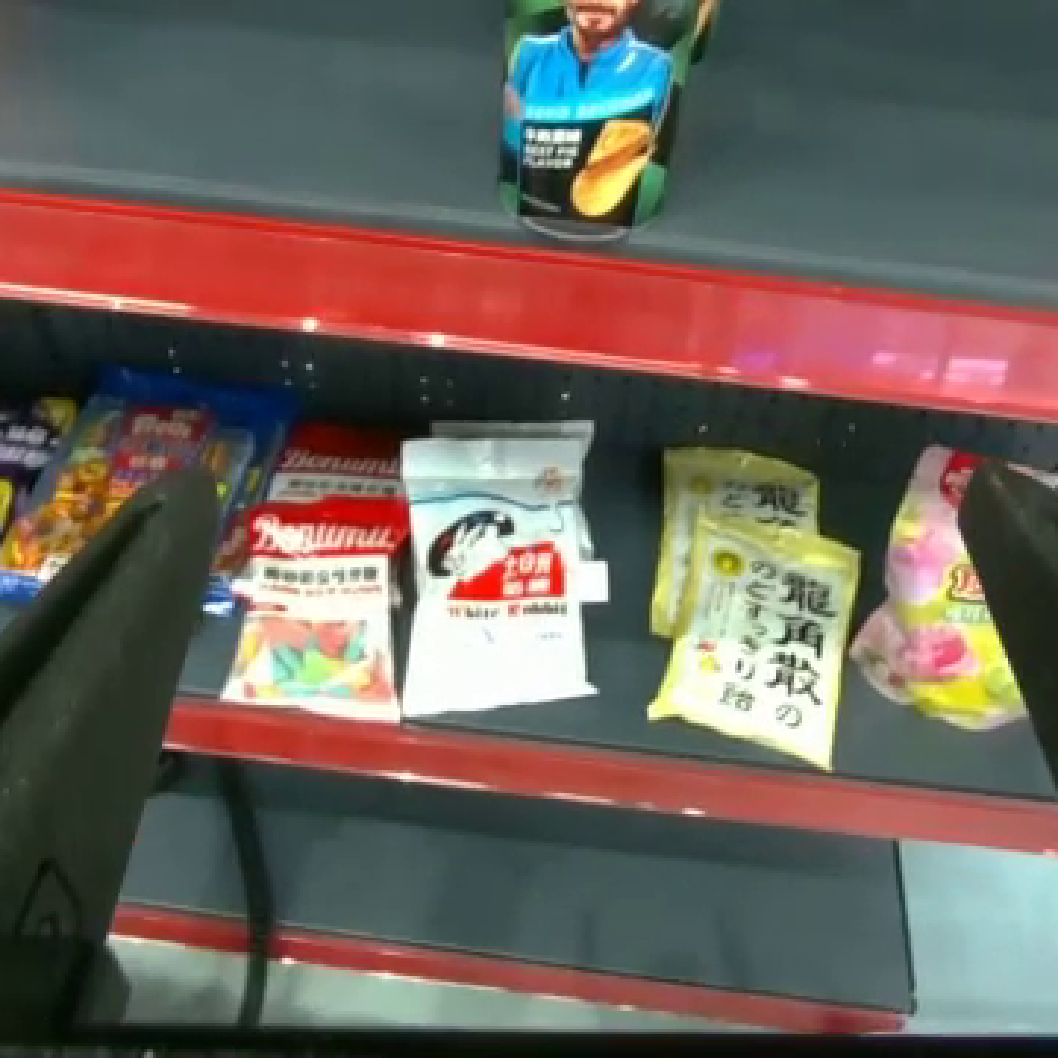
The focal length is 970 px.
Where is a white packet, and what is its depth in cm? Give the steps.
Pixel: (498, 642)
Opposite edges: (498, 439), (498, 706)
Size in pixels = 706 − 439 = 267 px
Physical size ≈ 21.6 cm
Depth = focal length × physical size / size in pixels = 970 × 21.6 / 267 = 78.5 cm
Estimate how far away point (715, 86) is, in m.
0.449
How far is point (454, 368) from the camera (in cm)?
82.6
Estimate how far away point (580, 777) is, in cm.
70.5
